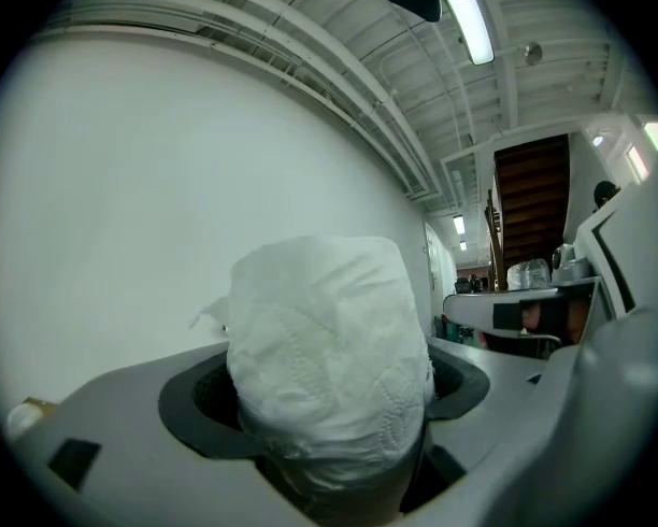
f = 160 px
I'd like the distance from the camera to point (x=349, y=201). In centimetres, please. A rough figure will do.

The depth is 120 cm.

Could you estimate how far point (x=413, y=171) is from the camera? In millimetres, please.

The camera is 1789 mm from point (x=413, y=171).

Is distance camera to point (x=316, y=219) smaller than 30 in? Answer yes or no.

no

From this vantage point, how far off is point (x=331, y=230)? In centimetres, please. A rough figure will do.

It's 101 cm away.

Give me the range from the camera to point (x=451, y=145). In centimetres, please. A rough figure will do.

Estimated at 156 cm.

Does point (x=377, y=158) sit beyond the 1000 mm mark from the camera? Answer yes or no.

yes

